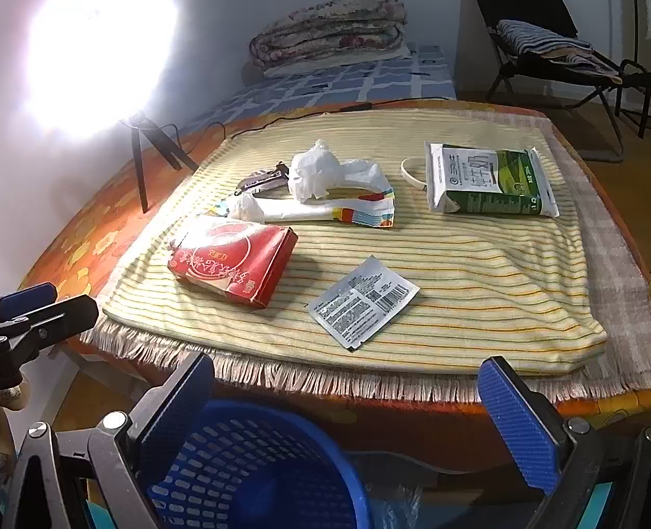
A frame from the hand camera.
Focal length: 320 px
Prompt: Is it the spot at pixel (304, 375) or the spot at pixel (145, 339) that's farther from the camera?
Response: The spot at pixel (145, 339)

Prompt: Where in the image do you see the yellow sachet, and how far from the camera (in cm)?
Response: Yellow sachet not found

Prompt: Find a small grey sachet and give the pixel.
Response: (363, 300)

Prompt: depth of the green-and-white pack
Give it in cm. Roughly is fine.
Response: About 30 cm

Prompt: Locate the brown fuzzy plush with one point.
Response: No brown fuzzy plush visible

Prompt: Say the depth of the striped yellow cloth seen at (471, 274). Give it in cm. Roughly is fine.
Response: About 25 cm

Prompt: distance camera the spot at pixel (540, 85)
Give it in cm. Roughly is fine.
Response: About 136 cm

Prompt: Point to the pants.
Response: No pants in this image

